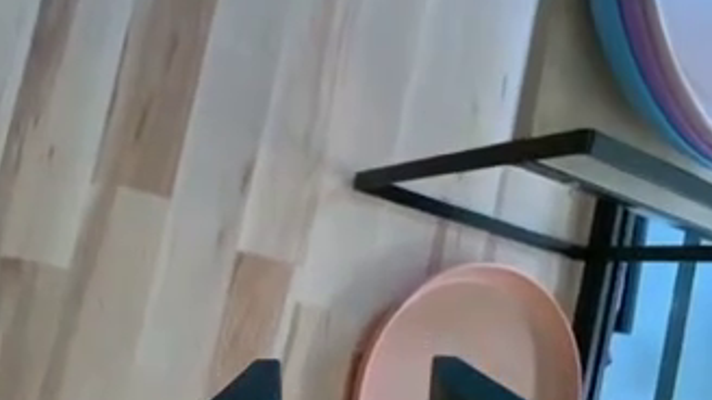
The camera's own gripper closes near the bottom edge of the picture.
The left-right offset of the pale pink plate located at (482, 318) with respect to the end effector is 12.0 cm right.
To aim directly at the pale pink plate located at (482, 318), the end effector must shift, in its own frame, down.
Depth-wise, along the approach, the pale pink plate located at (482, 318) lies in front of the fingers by 35.0 cm.
